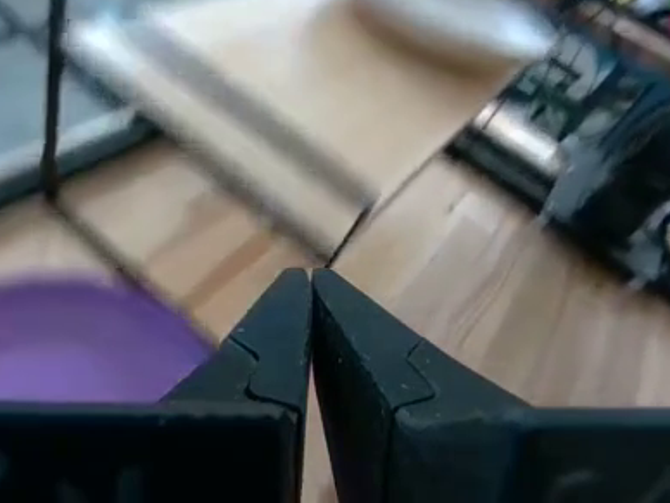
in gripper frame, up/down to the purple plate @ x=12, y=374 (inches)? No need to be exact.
Down by 6 inches.

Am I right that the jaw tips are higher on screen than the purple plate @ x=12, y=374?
Yes.

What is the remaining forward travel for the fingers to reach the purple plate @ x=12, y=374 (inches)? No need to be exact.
6 inches.

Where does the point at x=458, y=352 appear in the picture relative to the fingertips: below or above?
Below.

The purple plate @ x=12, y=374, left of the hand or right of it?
Left.

